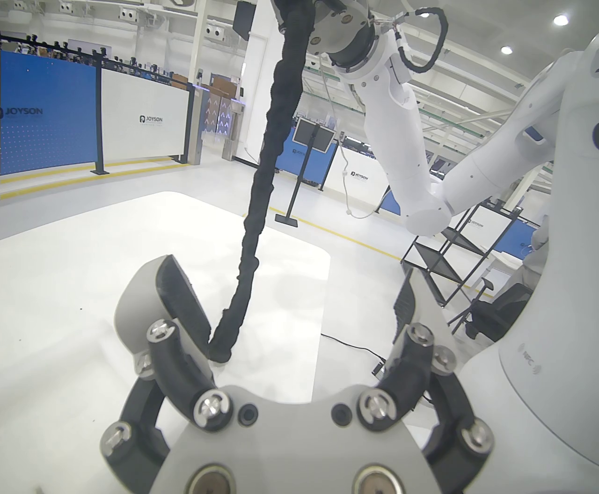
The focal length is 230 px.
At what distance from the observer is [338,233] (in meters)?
3.27

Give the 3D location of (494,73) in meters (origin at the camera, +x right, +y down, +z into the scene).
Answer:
(3.586, -3.339, 3.632)

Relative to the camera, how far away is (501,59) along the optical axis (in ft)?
11.18

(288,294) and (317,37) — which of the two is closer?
(317,37)

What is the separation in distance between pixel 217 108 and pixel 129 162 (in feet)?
6.43

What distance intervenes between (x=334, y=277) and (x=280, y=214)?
1317mm

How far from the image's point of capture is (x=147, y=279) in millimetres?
90

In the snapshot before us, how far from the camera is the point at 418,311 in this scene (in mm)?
92

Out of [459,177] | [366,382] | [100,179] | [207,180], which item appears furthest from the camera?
[207,180]

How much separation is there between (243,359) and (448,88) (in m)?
6.64

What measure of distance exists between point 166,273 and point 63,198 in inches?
110.80

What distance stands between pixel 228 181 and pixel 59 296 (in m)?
3.65

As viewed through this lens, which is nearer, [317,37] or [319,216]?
[317,37]

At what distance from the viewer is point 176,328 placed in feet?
0.25

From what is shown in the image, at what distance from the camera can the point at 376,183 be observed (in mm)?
4576

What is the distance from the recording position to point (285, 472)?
0.05 metres

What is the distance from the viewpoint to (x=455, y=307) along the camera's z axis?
2343 millimetres

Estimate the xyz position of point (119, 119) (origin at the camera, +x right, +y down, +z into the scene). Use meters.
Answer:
(-2.071, -1.613, 2.464)

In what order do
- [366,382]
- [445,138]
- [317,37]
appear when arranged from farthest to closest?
1. [445,138]
2. [366,382]
3. [317,37]

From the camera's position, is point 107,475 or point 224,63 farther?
point 224,63

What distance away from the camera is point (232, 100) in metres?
4.07

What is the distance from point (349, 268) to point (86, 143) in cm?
317.4

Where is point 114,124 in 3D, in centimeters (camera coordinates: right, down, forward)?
(-211.1, -153.8, 243.8)
